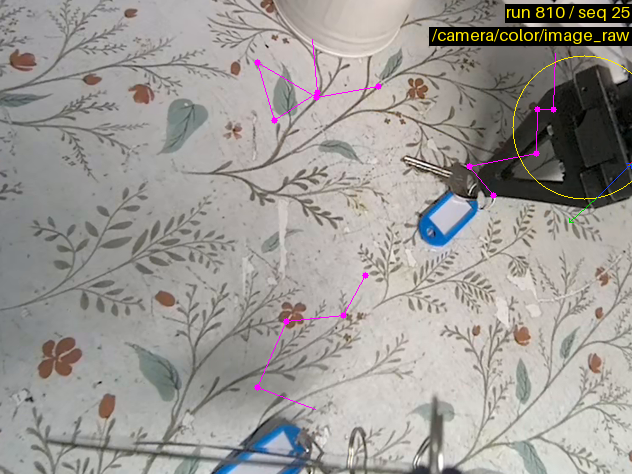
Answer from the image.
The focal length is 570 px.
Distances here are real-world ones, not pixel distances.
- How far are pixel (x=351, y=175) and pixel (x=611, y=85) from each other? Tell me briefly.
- Approximately 6.2 inches.
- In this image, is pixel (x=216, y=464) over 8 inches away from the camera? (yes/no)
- yes
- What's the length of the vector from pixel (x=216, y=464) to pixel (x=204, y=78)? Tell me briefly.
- roughly 7.5 inches
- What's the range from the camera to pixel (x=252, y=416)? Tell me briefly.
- The depth is 11.9 inches.
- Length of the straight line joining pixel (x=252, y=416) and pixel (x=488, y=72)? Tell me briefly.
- About 10.4 inches.
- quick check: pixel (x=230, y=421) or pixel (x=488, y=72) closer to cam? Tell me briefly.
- Should be pixel (x=230, y=421).
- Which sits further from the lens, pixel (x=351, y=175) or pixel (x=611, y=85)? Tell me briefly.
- I'd go with pixel (x=351, y=175).
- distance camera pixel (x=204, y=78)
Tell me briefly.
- 13.4 inches, roughly.
